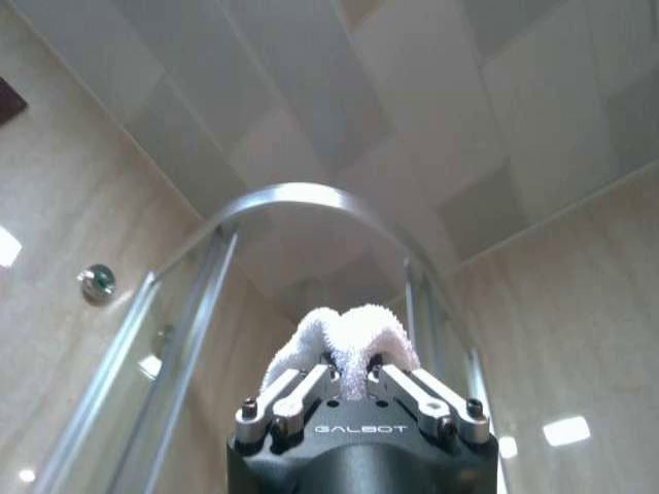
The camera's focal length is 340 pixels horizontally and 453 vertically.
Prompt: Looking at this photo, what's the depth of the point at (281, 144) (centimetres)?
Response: Roughly 129 cm.

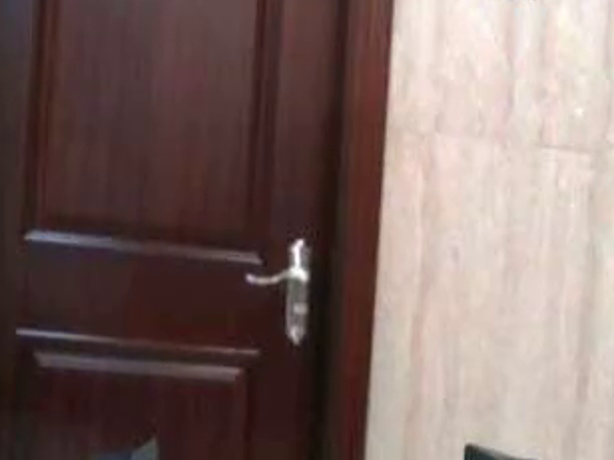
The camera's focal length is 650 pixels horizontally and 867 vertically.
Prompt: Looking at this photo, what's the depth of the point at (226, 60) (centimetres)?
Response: Roughly 122 cm.

